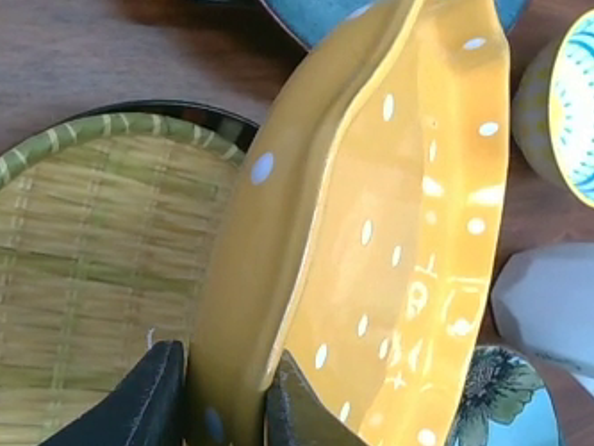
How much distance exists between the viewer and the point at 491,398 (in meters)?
0.406

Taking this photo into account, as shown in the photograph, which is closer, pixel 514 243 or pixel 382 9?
pixel 382 9

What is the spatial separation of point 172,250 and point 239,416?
0.189 meters

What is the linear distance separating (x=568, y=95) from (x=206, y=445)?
0.428 metres

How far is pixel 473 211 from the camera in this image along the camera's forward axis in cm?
25.7

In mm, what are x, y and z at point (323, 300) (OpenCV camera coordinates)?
(7, 21, 189)

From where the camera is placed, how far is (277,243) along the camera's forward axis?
124mm

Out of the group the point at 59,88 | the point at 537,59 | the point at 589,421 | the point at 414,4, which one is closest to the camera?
the point at 414,4

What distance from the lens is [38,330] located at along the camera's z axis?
270mm

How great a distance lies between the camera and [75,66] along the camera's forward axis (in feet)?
1.005

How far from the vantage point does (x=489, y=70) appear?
0.228 m

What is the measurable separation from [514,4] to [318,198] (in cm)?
30.3

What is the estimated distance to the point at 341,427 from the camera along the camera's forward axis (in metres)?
0.096

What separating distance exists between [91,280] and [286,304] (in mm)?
183

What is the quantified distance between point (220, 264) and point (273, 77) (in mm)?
246

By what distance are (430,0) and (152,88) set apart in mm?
184

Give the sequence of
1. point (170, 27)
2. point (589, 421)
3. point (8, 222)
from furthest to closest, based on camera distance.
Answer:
point (589, 421) → point (170, 27) → point (8, 222)

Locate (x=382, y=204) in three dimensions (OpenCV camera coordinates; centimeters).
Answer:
(2.5, -0.5, 20.9)

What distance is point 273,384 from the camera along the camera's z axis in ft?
0.381

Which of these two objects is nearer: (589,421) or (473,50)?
(473,50)

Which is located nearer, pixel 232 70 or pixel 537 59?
pixel 232 70

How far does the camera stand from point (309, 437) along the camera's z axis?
92 millimetres

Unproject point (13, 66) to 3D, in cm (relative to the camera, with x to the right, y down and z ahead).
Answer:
(-12.1, -6.6, 29.1)
